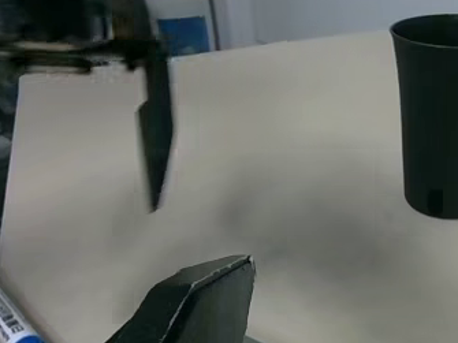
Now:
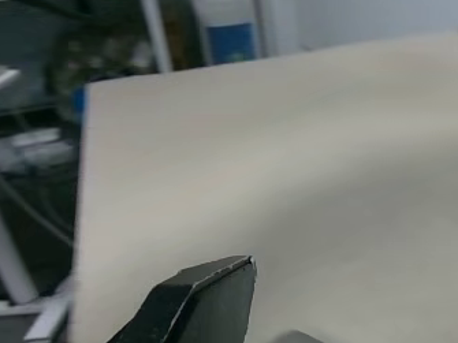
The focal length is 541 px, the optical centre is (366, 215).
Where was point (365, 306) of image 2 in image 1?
[293, 300]
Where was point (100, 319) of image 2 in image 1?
[19, 317]
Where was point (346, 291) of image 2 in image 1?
[275, 286]
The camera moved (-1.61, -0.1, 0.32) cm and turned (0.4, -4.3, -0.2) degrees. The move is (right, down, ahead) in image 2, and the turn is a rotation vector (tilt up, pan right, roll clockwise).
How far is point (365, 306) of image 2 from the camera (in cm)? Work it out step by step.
In image 1: (293, 300)
Lens distortion: small
Without the rotation = (293, 300) rotated by (-0.4, 4.3, 0.2) degrees = (334, 303)
Parallax in x = 334 - 365 = -31 px
Pixels from centre = 334 - 366 = -32 px
Depth = (focal length · move right - pixels from centre · move ahead) / parallax = (541 · (-1.61) - (-32) · 0.32) / (-31) = (-871.01 - (-10.24)) / (-31) = -860.77 / (-31) = 27.8 cm
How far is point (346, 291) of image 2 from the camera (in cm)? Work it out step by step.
In image 1: (275, 286)
Lens distortion: small
Without the rotation = (275, 286) rotated by (-0.4, 4.3, 0.2) degrees = (316, 289)
Parallax in x = 316 - 346 = -30 px
Pixels from centre = 316 - 366 = -50 px
Depth = (focal length · move right - pixels from centre · move ahead) / parallax = (541 · (-1.61) - (-50) · 0.32) / (-30) = (-871.01 - (-16)) / (-30) = -855.01 / (-30) = 28.5 cm
